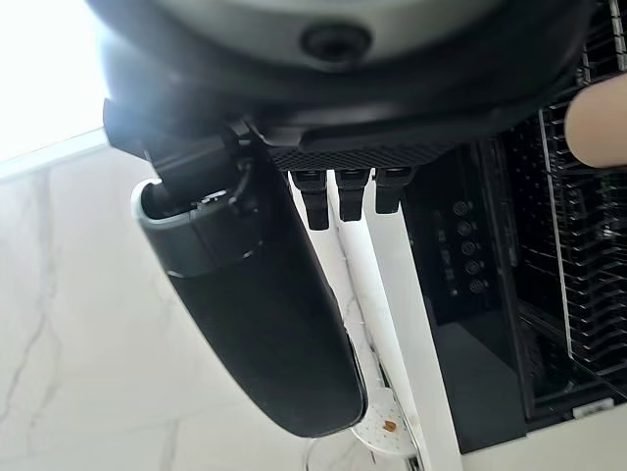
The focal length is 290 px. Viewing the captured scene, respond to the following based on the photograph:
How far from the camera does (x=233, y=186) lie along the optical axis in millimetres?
60

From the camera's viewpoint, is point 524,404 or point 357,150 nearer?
point 357,150

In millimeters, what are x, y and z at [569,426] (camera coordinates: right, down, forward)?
(363, 254, 410)

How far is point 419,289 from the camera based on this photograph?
0.332 meters

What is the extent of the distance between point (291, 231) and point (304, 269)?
0.034 feet

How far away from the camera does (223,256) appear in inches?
2.49

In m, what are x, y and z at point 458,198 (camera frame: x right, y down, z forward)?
(0.170, -0.055, 0.345)

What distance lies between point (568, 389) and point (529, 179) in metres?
0.297

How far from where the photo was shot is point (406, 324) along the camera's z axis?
0.331 meters

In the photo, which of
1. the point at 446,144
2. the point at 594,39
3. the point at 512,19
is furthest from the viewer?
the point at 594,39

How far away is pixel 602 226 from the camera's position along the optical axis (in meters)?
0.378

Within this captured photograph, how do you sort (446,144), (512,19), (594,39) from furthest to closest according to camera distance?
1. (594,39)
2. (446,144)
3. (512,19)

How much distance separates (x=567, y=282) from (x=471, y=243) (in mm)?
162

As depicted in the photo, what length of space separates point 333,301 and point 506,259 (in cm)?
36.2

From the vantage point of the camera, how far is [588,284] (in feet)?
1.286

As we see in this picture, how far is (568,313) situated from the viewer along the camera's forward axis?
40.0cm

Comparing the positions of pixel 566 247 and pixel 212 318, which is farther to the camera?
pixel 566 247

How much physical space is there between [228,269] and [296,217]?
20 mm

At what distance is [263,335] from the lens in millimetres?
74

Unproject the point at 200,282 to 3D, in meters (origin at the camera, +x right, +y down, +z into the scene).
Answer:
(-0.025, 0.008, 0.066)

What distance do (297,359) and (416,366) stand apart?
309mm

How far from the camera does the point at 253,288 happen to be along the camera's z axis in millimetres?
68

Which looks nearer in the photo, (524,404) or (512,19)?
(512,19)
